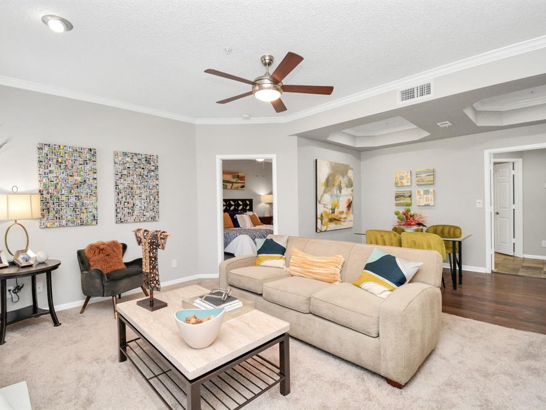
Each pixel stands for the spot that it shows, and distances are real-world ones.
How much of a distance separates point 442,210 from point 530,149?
5.11 feet

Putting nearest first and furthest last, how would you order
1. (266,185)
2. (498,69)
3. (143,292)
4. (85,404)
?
1. (85,404)
2. (498,69)
3. (143,292)
4. (266,185)

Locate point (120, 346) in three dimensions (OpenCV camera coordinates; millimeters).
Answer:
(-1214, 1122, 2300)

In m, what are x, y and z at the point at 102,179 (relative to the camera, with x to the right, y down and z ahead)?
(-2.26, -0.34, 3.82)

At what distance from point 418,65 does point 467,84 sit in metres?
0.53

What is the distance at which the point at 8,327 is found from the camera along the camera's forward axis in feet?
9.85

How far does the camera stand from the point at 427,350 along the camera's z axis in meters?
2.22

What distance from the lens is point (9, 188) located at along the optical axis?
3.14 metres

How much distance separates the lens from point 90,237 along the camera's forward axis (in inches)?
147

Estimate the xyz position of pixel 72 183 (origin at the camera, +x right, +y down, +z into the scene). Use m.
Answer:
(-2.46, -0.27, 3.55)

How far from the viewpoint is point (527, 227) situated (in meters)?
6.16

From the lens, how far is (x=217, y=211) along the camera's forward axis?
4866mm

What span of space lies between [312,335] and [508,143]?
4663 mm

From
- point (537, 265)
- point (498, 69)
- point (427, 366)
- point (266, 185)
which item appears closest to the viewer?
point (427, 366)

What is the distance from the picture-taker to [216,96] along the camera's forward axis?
3855 mm

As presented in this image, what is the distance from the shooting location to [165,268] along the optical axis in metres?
4.45

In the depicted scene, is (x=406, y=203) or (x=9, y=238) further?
(x=406, y=203)

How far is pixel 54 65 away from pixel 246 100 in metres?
2.13

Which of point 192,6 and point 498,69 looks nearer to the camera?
point 192,6

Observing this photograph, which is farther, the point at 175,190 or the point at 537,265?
the point at 537,265

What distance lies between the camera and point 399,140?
5691mm

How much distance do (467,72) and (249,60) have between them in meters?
2.21

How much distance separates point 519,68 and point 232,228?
555cm
